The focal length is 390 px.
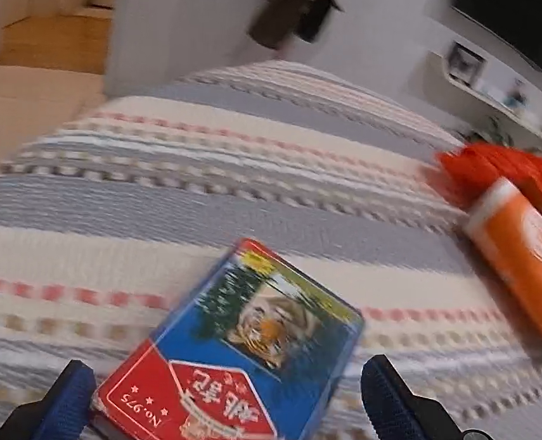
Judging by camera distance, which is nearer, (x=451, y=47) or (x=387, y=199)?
(x=387, y=199)

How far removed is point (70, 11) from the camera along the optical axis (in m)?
2.483

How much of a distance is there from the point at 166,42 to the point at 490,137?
1647mm

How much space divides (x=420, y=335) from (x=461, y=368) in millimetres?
31

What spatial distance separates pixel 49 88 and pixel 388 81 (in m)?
1.611

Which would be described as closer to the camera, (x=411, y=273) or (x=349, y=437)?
(x=349, y=437)

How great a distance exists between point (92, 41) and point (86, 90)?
718 mm

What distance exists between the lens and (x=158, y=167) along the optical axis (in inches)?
8.13

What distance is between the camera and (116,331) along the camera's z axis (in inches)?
5.04

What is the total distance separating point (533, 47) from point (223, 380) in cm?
213.4

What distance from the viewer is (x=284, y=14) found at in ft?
3.951

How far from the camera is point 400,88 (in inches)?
68.79

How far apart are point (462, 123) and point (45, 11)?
9.915 feet

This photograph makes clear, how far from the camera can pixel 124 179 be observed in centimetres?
19.0

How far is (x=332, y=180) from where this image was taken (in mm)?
259

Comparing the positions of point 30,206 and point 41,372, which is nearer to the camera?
point 41,372

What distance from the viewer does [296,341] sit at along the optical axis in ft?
0.425

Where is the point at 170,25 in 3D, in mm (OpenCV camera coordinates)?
(-407, -856, 1503)

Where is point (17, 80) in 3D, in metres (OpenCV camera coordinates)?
(-1.247, -0.750, 1.584)

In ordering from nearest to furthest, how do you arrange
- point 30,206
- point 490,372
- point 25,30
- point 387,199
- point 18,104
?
point 30,206
point 490,372
point 387,199
point 18,104
point 25,30

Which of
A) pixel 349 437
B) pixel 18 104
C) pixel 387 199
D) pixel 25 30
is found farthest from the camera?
pixel 25 30

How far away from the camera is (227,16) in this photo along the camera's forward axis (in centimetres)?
149.1

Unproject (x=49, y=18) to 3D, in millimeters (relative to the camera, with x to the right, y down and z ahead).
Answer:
(-1608, -1601, 2334)
